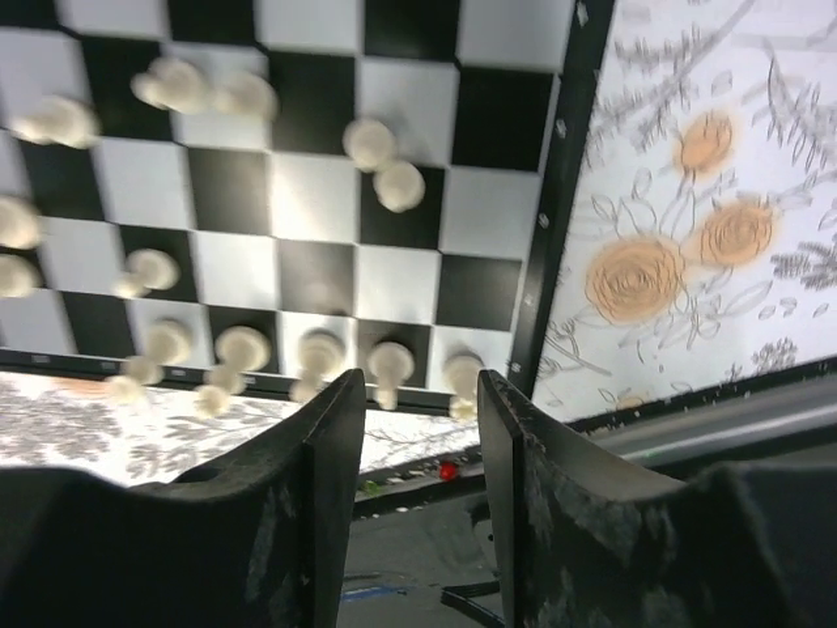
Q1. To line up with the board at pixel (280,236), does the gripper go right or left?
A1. Left.

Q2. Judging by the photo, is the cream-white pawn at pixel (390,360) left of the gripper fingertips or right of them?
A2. Left.

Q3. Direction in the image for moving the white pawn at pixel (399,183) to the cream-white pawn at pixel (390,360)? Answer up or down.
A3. Down.

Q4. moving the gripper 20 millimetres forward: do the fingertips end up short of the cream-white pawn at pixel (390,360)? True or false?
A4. True.

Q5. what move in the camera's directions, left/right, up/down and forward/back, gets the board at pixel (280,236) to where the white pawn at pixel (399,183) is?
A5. Right 46 millimetres, up 13 millimetres and back 24 millimetres.

